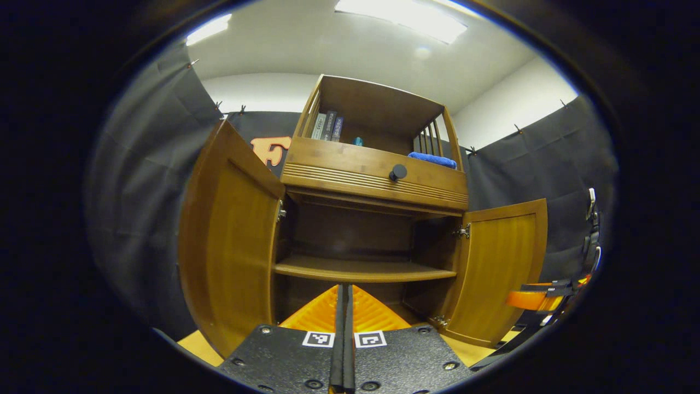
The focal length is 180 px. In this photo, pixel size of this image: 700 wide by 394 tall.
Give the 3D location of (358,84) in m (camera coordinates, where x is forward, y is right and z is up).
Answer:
(0.610, 0.044, 0.575)

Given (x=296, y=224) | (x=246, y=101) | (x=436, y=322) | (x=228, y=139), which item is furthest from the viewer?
(x=246, y=101)

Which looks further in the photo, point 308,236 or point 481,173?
point 481,173

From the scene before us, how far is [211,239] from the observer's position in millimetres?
148

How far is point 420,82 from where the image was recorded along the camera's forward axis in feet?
4.892

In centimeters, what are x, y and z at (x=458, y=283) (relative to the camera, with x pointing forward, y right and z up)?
(41.4, 34.4, -29.5)

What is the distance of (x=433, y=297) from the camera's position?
1.687 feet

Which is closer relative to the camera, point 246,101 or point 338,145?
point 338,145

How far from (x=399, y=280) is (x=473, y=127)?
213.5 cm

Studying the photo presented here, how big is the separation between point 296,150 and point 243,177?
23.3 cm

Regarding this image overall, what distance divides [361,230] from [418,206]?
0.384 meters

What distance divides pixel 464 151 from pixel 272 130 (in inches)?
58.10

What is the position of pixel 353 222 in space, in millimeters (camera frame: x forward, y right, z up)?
(785, 23, -113)

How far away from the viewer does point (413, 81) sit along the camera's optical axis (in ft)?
4.945

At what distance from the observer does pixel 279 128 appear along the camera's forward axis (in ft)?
3.249

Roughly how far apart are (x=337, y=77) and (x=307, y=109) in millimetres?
287

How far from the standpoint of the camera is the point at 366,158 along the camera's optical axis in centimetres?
44.7

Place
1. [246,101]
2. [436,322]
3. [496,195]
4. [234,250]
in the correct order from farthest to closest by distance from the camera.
[246,101], [496,195], [436,322], [234,250]

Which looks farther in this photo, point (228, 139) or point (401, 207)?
point (401, 207)

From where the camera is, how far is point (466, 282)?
1.250 feet

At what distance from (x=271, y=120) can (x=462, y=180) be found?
3.831ft

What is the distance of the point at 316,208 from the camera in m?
0.765

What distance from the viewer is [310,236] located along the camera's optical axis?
734 mm
